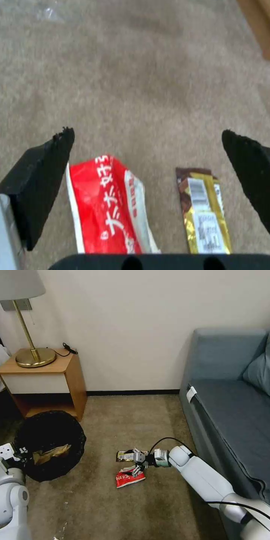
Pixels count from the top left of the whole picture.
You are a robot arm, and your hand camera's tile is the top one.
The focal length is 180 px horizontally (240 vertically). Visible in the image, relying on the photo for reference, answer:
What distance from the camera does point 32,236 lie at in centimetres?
7.6

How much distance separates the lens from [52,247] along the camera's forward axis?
202 mm

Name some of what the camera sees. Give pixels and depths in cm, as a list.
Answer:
- red-and-white snack packet (110, 206): 21.7 cm

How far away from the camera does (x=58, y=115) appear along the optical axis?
0.274 metres

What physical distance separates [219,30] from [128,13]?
27.2cm

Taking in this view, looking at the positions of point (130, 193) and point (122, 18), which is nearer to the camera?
point (130, 193)

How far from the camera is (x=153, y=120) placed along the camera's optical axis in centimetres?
31.9

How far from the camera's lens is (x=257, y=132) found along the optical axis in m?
0.383

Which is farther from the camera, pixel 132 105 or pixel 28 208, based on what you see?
pixel 132 105

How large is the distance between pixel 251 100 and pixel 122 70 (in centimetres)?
30.5

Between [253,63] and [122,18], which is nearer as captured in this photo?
[122,18]

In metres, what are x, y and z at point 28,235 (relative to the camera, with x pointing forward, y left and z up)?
(0.074, 0.044, -0.031)

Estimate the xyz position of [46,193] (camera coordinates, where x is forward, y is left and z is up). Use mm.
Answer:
(87, 43, -21)

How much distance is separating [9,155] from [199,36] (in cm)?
46.9

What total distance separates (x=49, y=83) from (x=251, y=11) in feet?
2.127

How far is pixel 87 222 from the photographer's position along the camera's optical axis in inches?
8.27

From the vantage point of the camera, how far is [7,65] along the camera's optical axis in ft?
0.943

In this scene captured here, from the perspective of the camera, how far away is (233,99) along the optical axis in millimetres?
408
